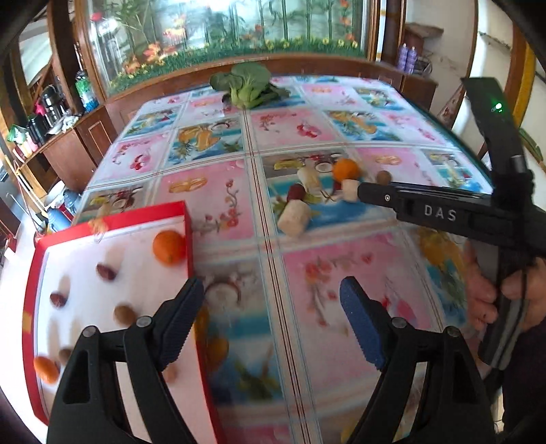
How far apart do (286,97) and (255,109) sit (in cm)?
9.6

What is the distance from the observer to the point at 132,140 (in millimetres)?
348

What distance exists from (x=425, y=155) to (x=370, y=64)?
1.275m

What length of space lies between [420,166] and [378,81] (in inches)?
17.69

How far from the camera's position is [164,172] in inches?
10.91

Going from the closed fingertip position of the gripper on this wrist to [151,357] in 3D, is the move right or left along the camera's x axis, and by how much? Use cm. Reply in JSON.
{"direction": "left", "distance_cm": 4.1}

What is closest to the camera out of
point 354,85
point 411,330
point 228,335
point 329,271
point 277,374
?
point 411,330

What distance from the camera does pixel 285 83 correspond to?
467 mm

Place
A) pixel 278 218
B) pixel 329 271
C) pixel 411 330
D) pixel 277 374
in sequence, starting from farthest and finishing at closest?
pixel 278 218 → pixel 329 271 → pixel 277 374 → pixel 411 330

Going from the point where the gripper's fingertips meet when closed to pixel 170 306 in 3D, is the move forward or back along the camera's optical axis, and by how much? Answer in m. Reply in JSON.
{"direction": "back", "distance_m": 0.048}

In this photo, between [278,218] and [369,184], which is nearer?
[369,184]

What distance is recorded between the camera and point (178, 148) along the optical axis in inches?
12.34

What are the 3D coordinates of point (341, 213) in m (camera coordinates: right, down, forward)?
(0.077, -0.012, 0.220)

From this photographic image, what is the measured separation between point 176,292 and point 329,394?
157 millimetres

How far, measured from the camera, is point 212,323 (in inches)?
6.23

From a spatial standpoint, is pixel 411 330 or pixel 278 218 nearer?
pixel 411 330

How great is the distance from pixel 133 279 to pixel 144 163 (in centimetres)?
21.6

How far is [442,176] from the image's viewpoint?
10.23 inches

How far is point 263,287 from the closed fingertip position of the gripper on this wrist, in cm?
5.0

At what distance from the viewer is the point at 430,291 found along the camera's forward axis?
15.8 centimetres

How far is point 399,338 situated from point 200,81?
1.345 meters

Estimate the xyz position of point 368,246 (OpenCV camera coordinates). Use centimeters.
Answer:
(9.8, 2.1, 19.5)

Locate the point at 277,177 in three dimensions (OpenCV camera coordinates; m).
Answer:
(0.008, -0.059, 0.256)

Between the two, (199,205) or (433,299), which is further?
(199,205)

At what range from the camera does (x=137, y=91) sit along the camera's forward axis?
879 mm

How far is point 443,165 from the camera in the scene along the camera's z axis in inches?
10.92

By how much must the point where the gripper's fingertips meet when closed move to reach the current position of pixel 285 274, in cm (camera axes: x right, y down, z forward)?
(1.3, 0.9, 5.3)
